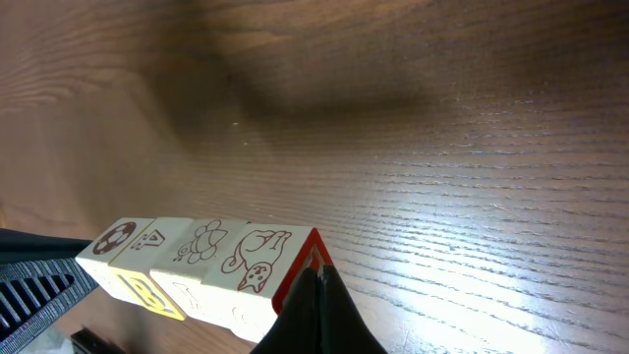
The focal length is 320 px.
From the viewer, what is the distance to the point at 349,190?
0.653 ft

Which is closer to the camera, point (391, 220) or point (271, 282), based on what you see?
point (271, 282)

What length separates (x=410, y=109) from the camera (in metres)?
0.168

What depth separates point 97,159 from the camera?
0.395 metres

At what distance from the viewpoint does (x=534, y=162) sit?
0.142 metres

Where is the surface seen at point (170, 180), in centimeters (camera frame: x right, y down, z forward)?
(-13.8, 0.4, 31.0)

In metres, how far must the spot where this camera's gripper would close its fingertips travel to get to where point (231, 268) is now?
0.028

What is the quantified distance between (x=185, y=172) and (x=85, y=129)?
203 mm

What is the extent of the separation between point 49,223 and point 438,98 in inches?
26.19

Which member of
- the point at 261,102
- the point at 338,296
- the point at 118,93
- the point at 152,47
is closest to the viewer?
the point at 338,296

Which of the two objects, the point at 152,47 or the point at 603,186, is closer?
the point at 603,186

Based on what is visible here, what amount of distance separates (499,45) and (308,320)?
0.143 metres

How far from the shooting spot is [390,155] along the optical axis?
0.588 ft

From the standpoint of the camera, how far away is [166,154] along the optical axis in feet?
1.001

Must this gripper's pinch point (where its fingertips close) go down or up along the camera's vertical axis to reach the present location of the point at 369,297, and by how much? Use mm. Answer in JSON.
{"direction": "down", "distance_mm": 44}

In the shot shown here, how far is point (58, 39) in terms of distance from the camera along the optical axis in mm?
394

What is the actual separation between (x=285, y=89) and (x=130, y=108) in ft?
0.678

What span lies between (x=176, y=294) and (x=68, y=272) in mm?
82

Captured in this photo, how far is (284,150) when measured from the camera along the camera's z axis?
0.222m

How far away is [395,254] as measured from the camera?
0.190 m

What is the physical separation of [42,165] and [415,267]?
1.975ft

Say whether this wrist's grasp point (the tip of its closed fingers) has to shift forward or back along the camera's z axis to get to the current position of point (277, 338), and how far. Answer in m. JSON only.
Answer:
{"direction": "back", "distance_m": 0.036}

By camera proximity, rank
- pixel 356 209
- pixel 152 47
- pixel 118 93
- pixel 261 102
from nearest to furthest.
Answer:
pixel 356 209
pixel 261 102
pixel 152 47
pixel 118 93

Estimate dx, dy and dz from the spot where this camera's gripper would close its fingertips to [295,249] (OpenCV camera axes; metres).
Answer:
(-0.005, -0.011, 0.008)

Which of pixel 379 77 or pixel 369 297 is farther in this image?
pixel 369 297

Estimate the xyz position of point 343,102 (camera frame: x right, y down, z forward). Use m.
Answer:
(0.019, -0.043, 0.190)

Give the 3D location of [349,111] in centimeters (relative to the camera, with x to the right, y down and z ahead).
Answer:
(2.2, -3.8, 18.9)
